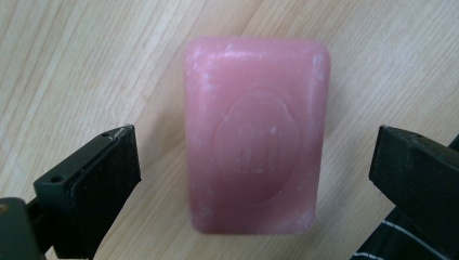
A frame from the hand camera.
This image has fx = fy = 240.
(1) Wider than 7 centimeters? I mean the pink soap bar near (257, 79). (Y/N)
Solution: N.
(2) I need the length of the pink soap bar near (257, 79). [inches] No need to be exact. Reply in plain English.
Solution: Judging from the image, the pink soap bar near (257, 79) is about 3 inches long.
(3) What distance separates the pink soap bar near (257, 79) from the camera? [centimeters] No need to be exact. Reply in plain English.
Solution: The camera sees the pink soap bar near (257, 79) at a depth of 8 centimeters.
